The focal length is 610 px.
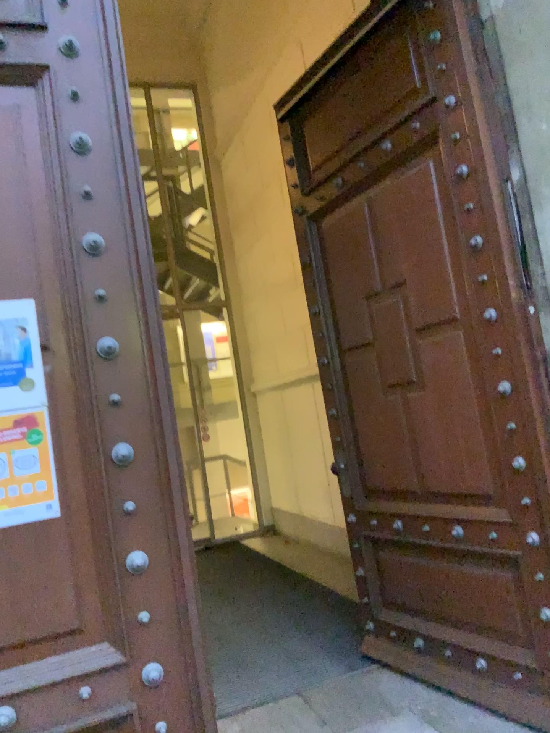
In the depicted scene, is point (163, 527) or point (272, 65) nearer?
point (163, 527)

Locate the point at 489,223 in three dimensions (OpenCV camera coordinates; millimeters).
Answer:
(875, -548, 2471)

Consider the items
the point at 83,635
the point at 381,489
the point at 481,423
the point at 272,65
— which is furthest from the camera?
the point at 272,65

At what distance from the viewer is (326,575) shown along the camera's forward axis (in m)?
4.78

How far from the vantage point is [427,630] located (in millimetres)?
3002

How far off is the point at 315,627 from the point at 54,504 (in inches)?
109

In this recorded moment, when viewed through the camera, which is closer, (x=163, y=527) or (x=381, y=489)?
(x=163, y=527)

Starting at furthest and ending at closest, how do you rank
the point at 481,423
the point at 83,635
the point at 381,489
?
the point at 381,489
the point at 481,423
the point at 83,635

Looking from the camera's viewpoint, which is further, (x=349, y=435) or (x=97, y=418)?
(x=349, y=435)

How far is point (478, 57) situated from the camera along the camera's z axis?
2.43 m

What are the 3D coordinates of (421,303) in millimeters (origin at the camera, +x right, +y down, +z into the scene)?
(690, -258, 2855)

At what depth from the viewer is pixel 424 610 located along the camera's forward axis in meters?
3.02

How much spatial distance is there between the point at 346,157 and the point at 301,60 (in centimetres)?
72

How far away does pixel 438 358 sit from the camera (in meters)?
2.79

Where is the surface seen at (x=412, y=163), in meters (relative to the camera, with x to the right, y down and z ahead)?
(0.64, -0.90, 2.80)

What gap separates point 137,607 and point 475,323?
1732 mm

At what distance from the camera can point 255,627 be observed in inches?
161

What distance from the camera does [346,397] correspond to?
11.2 ft

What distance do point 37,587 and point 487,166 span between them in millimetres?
2180

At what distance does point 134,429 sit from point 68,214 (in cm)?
65

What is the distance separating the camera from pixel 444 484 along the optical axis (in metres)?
2.84

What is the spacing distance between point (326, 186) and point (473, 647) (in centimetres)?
242

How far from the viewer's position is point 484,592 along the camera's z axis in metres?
2.69
